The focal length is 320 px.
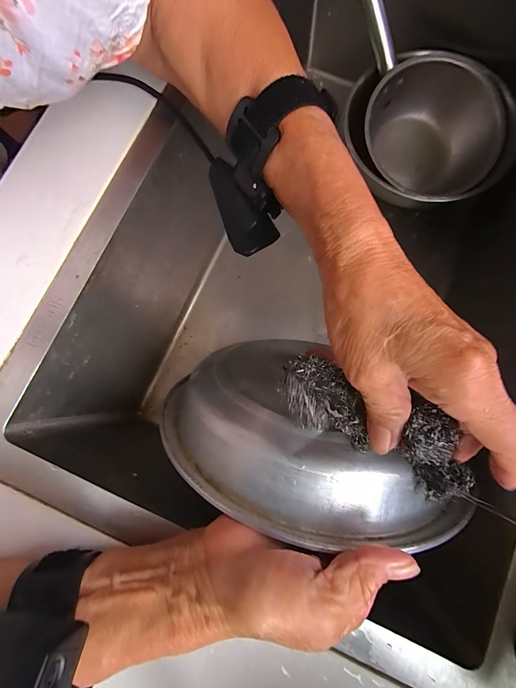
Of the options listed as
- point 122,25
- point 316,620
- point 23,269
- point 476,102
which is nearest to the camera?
point 316,620

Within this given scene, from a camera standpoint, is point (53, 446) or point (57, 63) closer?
point (57, 63)

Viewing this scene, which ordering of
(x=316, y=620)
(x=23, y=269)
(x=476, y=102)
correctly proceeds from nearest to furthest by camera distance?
1. (x=316, y=620)
2. (x=23, y=269)
3. (x=476, y=102)

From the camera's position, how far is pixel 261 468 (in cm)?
20.1

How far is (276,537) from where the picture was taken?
0.182 metres

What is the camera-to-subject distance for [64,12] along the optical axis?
0.151 meters

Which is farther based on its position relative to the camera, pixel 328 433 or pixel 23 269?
pixel 23 269

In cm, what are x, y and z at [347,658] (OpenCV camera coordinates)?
(5.6, 19.5, 19.8)

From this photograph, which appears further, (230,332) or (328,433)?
(230,332)

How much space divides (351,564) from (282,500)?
0.161ft

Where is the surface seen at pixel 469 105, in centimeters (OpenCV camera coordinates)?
(28.6, -32.3, 43.3)

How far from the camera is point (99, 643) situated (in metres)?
0.159

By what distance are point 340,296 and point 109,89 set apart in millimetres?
283

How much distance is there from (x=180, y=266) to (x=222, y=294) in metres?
0.089

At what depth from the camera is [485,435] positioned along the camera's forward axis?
14.1 centimetres

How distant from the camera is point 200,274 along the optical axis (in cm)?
45.4

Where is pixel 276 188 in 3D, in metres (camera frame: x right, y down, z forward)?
(0.011, -0.089, 0.183)

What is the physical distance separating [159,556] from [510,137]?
604 mm

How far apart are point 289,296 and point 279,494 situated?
0.324 meters

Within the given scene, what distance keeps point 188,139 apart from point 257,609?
35.9cm

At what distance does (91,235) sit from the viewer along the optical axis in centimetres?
25.4

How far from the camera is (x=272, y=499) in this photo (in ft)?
0.655

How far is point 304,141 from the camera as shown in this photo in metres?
0.165
